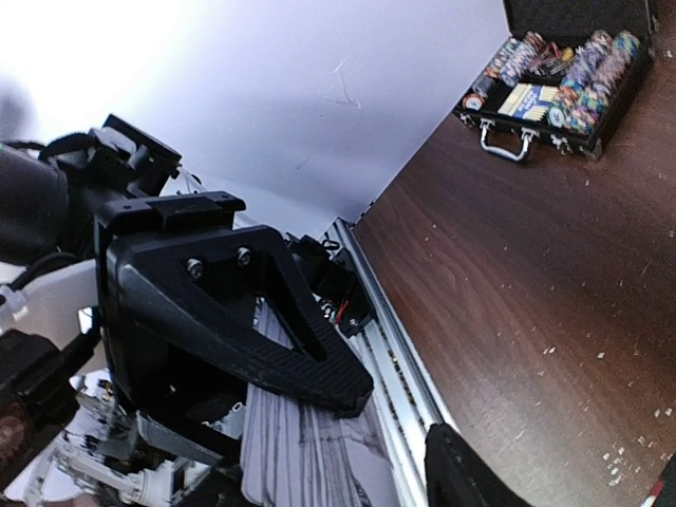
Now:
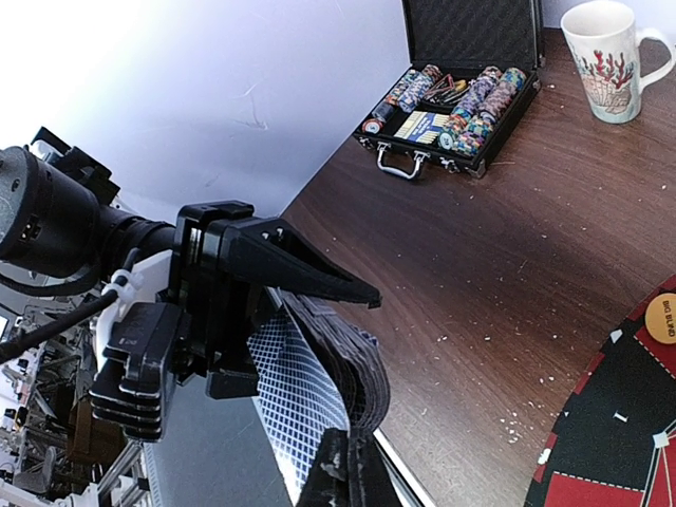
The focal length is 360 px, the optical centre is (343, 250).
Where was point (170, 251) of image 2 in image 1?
moved
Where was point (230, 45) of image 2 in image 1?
[313, 21]
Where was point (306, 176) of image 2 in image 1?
[405, 158]
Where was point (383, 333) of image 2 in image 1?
[484, 338]
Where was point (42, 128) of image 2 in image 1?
[110, 115]
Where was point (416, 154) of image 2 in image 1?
[524, 132]
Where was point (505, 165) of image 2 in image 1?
[624, 146]
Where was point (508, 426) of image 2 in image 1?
[611, 464]
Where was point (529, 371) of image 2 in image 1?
[644, 401]
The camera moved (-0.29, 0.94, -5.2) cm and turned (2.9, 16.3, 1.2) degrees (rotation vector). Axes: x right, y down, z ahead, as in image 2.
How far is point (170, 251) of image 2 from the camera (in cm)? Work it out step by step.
Same point in image 1: it moved, so can't triangulate
Depth ≈ 16.6 cm
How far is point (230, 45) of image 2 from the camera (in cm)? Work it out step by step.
Same point in image 1: (313, 21)
Lens distortion: too large to triangulate
Depth ≈ 60.3 cm
